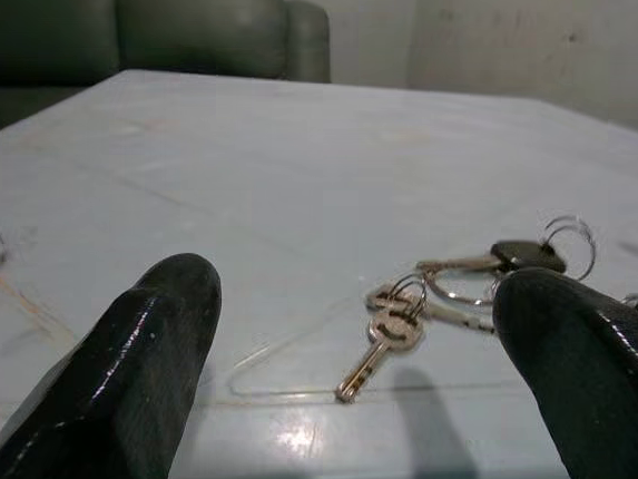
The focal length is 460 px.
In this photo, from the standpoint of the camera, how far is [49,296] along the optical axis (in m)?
0.20

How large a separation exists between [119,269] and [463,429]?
0.17 meters

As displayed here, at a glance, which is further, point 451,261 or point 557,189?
point 557,189

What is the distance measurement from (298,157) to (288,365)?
0.903ft

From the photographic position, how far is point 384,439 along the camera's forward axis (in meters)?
0.14

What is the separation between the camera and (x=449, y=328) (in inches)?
7.80

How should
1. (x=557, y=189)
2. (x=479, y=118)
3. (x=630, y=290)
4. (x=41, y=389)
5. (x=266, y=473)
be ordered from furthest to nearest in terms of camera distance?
(x=479, y=118)
(x=557, y=189)
(x=630, y=290)
(x=266, y=473)
(x=41, y=389)

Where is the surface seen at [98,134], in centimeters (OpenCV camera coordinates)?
(-21.6, -10.3, 44.6)

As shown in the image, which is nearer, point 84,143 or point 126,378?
point 126,378

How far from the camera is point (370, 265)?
9.56 inches

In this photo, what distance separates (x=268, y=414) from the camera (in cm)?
15.2

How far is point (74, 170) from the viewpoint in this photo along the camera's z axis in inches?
13.84

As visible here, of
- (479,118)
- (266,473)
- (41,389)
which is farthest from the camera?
(479,118)

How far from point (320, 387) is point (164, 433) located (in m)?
0.10

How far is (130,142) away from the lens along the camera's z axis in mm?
429

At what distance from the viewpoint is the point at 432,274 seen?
0.24 m

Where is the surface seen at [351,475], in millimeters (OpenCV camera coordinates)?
(10, 73, 138)

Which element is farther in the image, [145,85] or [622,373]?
[145,85]

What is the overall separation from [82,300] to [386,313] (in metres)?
0.14

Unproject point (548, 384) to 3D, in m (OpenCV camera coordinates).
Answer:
(0.043, 0.027, 0.083)

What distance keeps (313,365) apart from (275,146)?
312mm

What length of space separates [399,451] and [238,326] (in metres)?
0.08

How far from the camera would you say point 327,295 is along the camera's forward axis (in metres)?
0.22
